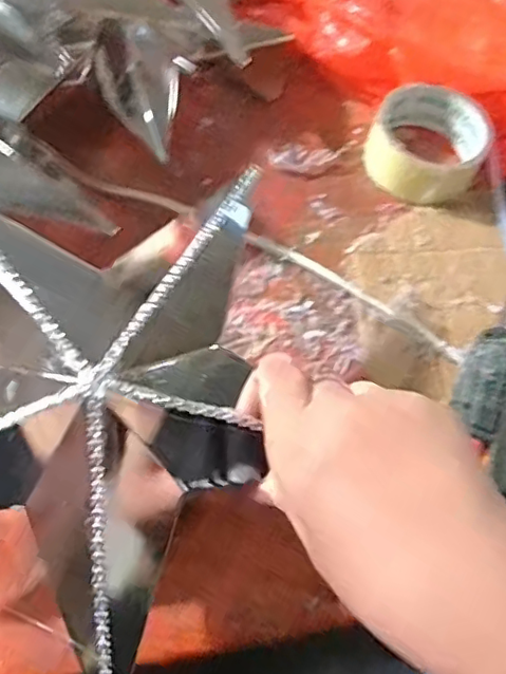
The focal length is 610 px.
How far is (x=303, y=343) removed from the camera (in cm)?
39.7

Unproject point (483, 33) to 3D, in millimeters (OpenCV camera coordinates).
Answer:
(187, -245, 468)

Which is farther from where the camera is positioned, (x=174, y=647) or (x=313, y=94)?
(x=313, y=94)

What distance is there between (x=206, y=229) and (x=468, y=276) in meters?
0.212

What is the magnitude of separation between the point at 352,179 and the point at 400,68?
0.315 ft

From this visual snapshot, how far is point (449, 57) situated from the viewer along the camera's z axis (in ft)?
1.484

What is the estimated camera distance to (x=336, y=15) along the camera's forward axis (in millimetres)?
464

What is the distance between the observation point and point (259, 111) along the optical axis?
1.610 feet

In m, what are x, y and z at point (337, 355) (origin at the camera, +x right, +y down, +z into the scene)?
(0.055, 0.011, 0.397)

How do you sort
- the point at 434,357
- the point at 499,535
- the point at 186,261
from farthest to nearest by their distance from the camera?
the point at 434,357 → the point at 186,261 → the point at 499,535

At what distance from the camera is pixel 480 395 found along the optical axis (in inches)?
14.09

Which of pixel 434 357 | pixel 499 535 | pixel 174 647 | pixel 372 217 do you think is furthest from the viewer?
pixel 372 217

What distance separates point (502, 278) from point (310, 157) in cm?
16.6

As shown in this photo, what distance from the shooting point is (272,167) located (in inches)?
17.56

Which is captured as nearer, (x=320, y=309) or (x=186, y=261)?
(x=186, y=261)

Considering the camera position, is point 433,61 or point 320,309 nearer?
point 320,309

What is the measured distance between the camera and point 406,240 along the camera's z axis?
43.4 centimetres

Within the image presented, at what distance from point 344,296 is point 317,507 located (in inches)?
8.33

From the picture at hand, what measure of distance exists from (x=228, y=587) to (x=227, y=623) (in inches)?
0.65

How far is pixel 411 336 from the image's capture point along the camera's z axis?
0.398 meters

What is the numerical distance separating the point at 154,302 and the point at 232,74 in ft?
0.939

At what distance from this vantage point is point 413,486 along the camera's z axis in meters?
0.218

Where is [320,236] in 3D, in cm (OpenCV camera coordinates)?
(4.9, -7.3, 43.4)
